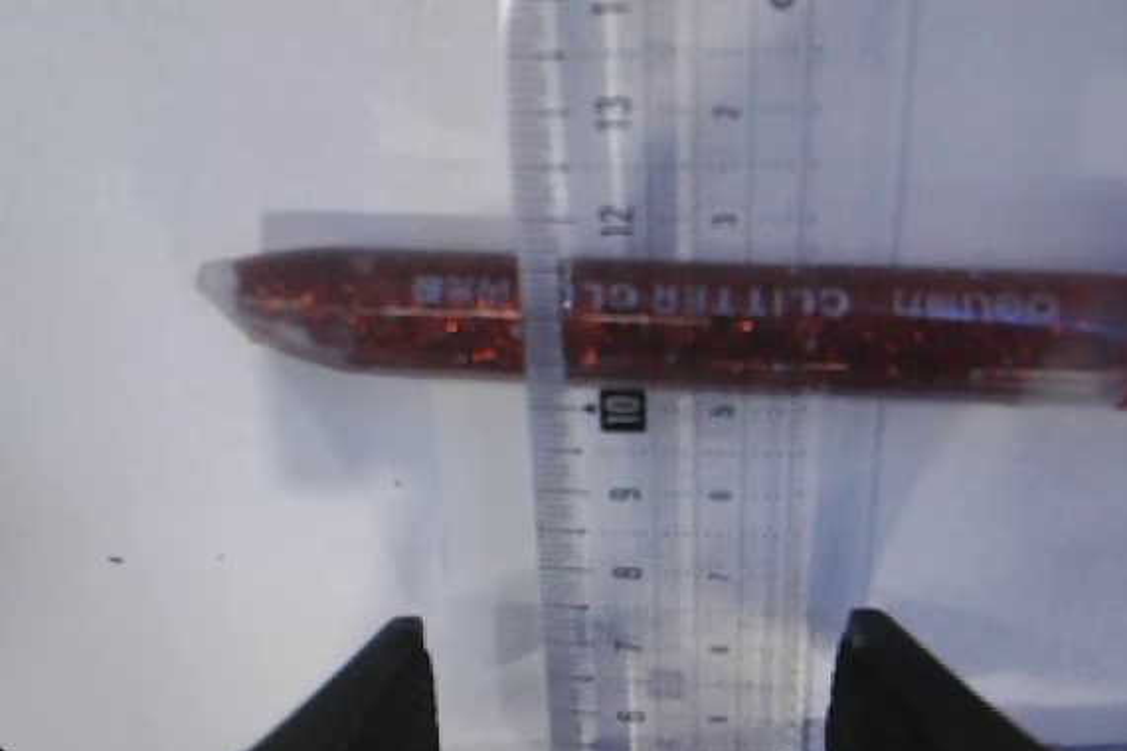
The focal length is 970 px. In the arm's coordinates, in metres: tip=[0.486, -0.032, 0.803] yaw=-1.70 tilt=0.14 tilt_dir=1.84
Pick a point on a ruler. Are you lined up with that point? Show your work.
Ruler: at (663, 497)
Where the gripper would land: (628, 632)
Offset right in the image ≈ 0.004 m
Offset up in the image ≈ 0.018 m
Image right, in the arm's axes = (cos(yaw), sin(yaw)) = (cos(-1.70), sin(-1.70)) = (-0.129, -0.992)
Image up, in the arm's axes = (-sin(yaw), cos(yaw)) = (0.992, -0.129)
Move = offset right · image right + offset up · image up = 0.004 · (-0.129, -0.992) + 0.018 · (0.992, -0.129) = (0.017, -0.006) m
Goal = tip + move = (0.486, -0.032) + (0.017, -0.006) = (0.503, -0.038) m
Distance to move = √(0.017² + (-0.006)²) = 0.018 m
Lined up (within 0.02 m)? 0.018 < 0.02, so yes
